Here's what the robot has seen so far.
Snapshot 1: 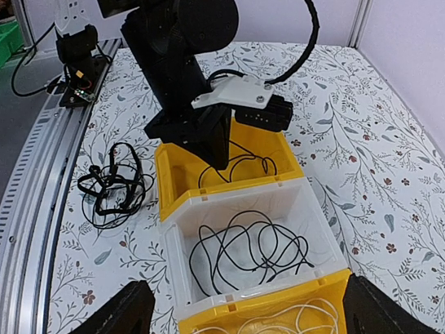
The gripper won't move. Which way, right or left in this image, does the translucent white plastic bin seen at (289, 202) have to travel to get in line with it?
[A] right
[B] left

[B]

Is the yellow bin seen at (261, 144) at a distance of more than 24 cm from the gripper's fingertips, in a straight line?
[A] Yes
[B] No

[A]

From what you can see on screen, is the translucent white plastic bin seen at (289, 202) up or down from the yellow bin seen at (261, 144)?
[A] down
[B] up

[A]

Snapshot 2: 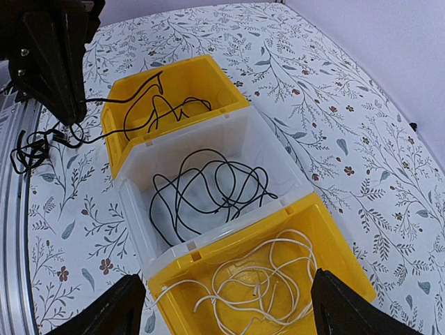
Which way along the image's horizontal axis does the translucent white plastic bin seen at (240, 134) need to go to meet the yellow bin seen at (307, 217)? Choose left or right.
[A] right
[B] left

[A]

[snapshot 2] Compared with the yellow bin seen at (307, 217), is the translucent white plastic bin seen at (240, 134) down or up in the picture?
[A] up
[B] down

[A]

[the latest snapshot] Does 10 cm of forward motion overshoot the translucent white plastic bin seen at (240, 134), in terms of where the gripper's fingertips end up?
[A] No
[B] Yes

[A]

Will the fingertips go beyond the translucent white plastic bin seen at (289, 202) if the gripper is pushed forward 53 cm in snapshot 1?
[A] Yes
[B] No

[A]

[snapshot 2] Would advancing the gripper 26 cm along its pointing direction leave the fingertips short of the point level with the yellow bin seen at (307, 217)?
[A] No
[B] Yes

[A]

